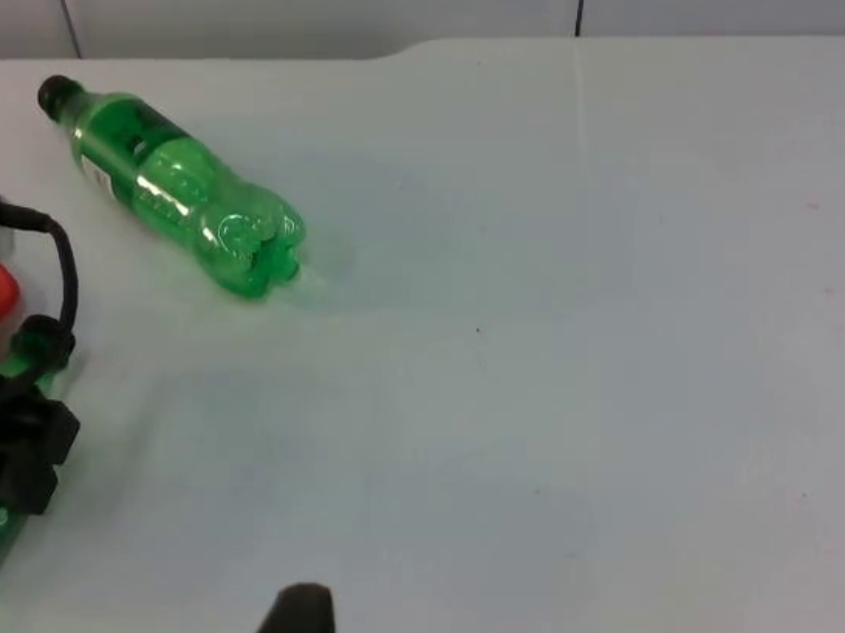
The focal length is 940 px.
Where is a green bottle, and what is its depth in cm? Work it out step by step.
Pixel: (242, 231)
Edge pixels: (137, 218), (198, 141)
Size in the image = √((198 - 137)² + (218 - 141)²) = 98 px
Actual size ≈ 5.8 cm
Depth = focal length · actual size / size in the image = 940 · 5.8 / 98 = 55.6 cm
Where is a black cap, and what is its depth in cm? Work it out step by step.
Pixel: (56, 90)
Edge pixels: (44, 109), (68, 78)
Size in the image = √((68 - 44)² + (109 - 78)²) = 39 px
Actual size ≈ 2.6 cm
Depth = focal length · actual size / size in the image = 940 · 2.6 / 39 = 62.7 cm
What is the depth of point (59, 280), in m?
0.574
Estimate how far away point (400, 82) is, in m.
0.695
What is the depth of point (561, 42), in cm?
71.8
